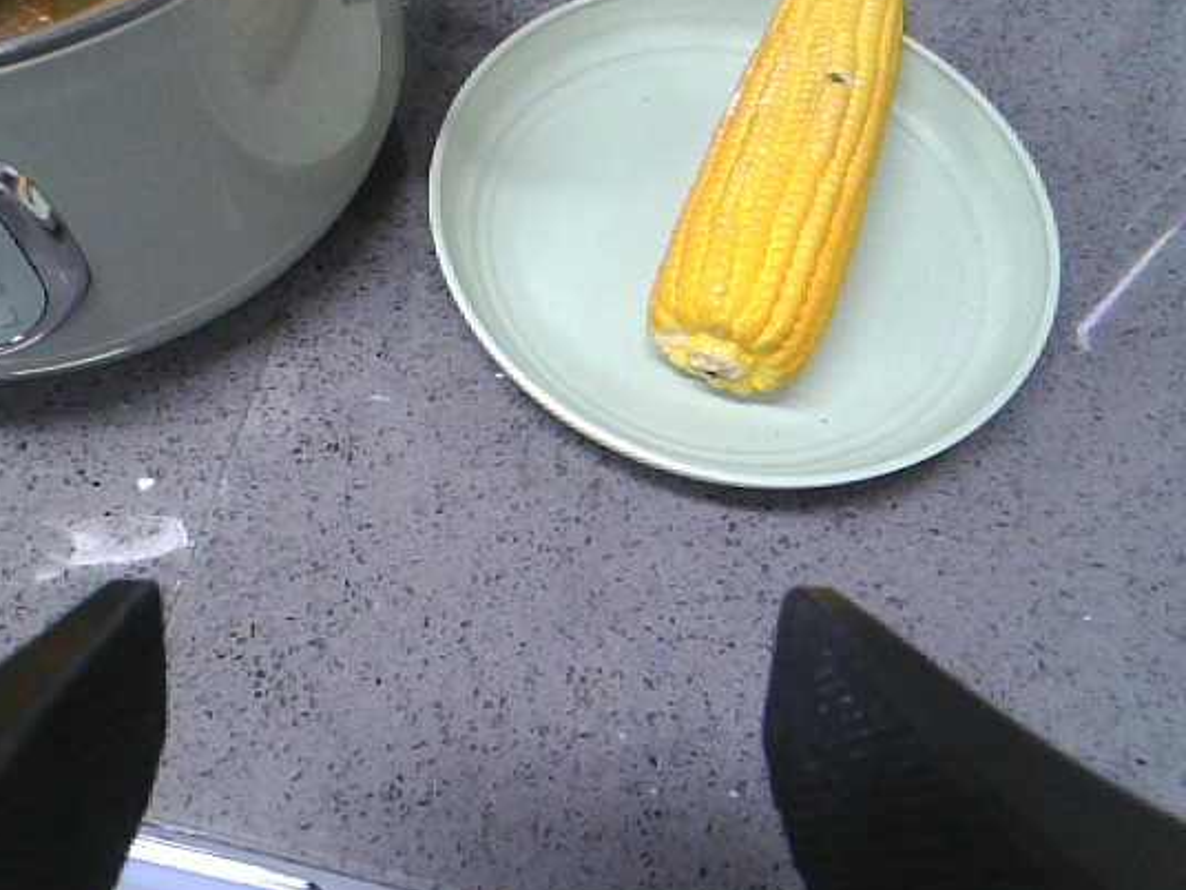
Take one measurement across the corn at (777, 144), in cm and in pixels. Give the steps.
Actual size ≈ 4.7 cm
Edges: (721, 124), (870, 178)
Size in the image = √((870 − 721)² + (178 − 124)²) = 158 px
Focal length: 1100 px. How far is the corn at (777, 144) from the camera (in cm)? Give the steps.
Distance = focal length × actual size ÷ size in the image = 1100 × 4.7 ÷ 158 = 32.7 cm
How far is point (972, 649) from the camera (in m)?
0.31
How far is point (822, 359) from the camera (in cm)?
34.2
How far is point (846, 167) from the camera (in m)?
0.32
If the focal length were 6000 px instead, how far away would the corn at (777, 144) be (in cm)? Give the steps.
Distance = focal length × actual size ÷ size in the image = 6000 × 4.7 ÷ 158 = 178.5 cm
